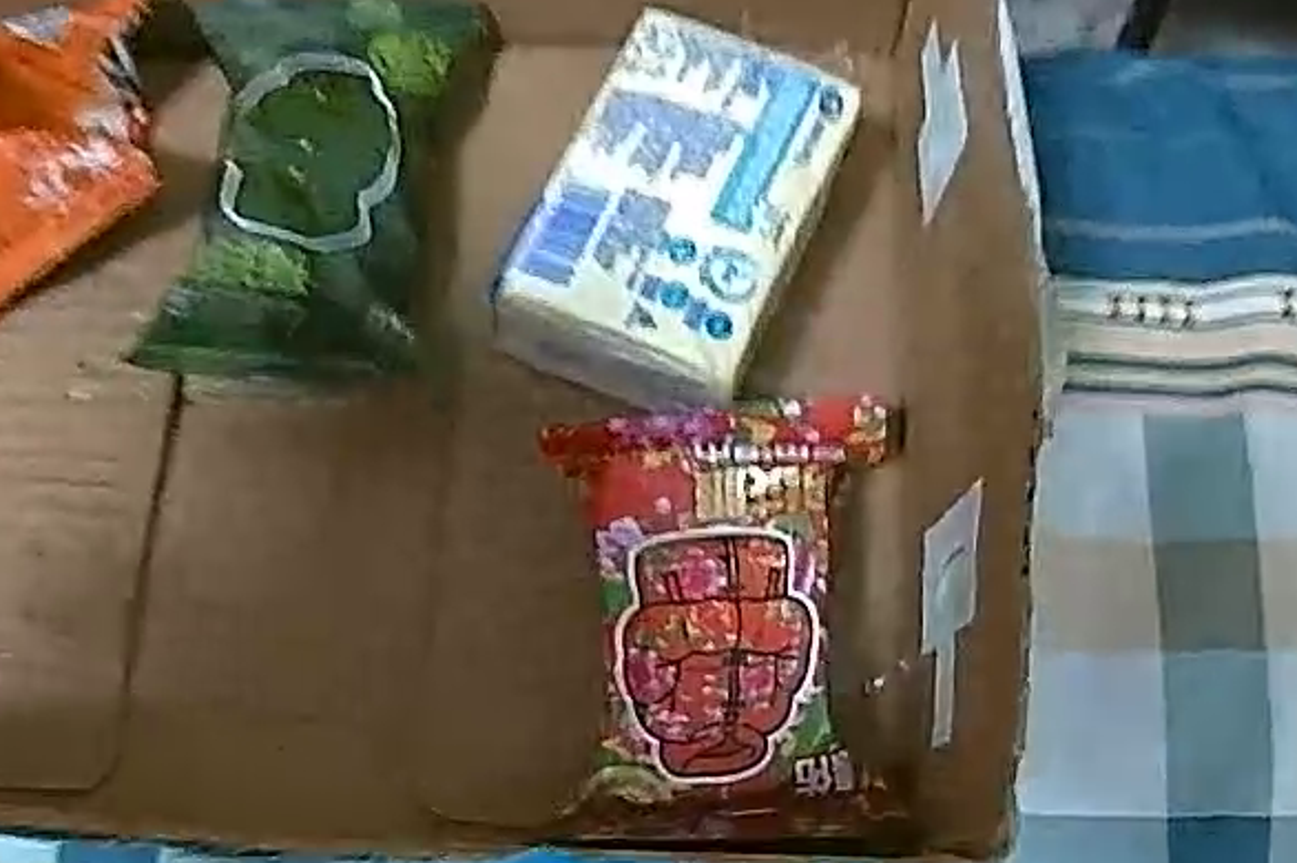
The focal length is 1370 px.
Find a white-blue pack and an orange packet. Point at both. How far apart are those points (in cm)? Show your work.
White-blue pack: pixel (682, 200), depth ≈ 31.2 cm
Orange packet: pixel (40, 144), depth ≈ 32.9 cm
Difference in the image plane ≈ 17.4 cm
Depth difference = 32.9 − 31.2 = 1.7 cm
Straight-line distance = √(difference in the image plane² + depth difference²) = √(17.4² + 1.7²) = 17.5 cm
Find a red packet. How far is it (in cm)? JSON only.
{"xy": [720, 620], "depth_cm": 30.9}
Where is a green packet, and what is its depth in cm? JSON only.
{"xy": [317, 189], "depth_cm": 32.8}
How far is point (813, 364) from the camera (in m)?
0.351
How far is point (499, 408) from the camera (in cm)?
35.4
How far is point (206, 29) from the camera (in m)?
0.353
